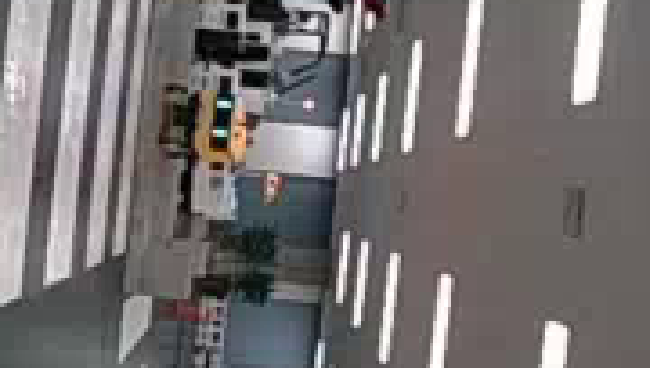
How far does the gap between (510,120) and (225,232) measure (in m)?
9.040

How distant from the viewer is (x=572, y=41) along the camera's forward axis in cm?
452.3

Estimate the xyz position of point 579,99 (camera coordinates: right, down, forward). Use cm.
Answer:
(131.2, -44.2, 426.8)

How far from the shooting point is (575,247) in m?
4.136

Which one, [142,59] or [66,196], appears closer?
[66,196]

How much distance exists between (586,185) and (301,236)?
10.001 metres

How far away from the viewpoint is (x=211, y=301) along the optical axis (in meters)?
13.933

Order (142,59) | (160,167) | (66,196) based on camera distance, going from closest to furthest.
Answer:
(66,196), (142,59), (160,167)

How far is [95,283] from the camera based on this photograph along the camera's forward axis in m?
5.191

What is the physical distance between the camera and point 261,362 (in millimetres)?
13868

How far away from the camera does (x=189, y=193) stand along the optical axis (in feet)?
29.379

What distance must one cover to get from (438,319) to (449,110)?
6.156 ft

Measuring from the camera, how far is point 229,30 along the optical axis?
900.4cm

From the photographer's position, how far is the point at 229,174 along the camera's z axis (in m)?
9.216

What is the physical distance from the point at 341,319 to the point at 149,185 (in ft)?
19.717

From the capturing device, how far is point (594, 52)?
4.193m

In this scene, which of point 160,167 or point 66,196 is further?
point 160,167

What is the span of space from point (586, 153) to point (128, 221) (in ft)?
11.687

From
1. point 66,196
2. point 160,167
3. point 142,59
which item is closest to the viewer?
point 66,196

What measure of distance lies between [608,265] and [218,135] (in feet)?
13.232

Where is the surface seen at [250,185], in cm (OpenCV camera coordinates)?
(-134.7, 3.7, 1383.9)

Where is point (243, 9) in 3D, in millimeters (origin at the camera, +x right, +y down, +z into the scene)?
(-971, -2037, 9133)
